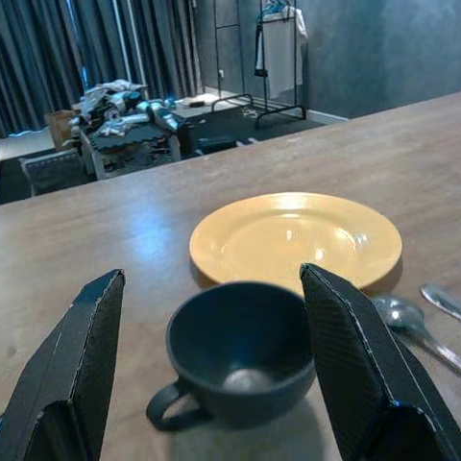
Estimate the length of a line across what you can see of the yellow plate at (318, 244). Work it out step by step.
True span ≈ 19.7 cm
Opposite edges: (195, 229), (399, 255)
Span in the image = √((399 - 195)² + (255 - 229)²) = 206 px
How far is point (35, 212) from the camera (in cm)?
59.1
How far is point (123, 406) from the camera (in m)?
0.256
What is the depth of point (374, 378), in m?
0.068
